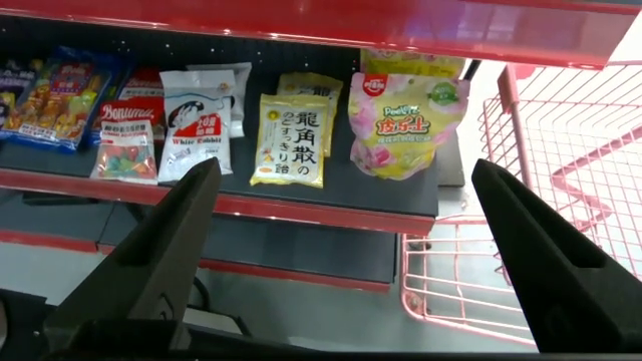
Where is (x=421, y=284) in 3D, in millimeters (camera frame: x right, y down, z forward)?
(306, 305, 968)

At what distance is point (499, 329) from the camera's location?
93.9cm

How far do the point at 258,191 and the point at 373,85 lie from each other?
0.884ft

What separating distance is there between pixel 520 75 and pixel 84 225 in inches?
44.92

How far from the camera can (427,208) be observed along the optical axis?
0.59m

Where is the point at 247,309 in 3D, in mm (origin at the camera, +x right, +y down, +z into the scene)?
(-213, 385, 985)

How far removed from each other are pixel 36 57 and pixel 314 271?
2.752 ft

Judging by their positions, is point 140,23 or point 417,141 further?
point 417,141

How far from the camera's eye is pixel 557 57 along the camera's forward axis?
223mm

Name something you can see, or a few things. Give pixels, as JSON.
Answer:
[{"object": "pink wire cart", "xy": [572, 150]}]

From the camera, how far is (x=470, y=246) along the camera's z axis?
1032 millimetres

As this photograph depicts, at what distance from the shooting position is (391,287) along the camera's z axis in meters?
0.99

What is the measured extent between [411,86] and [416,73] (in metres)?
0.06

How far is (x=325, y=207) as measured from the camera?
0.59 metres

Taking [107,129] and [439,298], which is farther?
[439,298]

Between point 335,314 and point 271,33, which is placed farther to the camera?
point 335,314

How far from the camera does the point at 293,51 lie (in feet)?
2.13

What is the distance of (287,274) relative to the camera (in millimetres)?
956
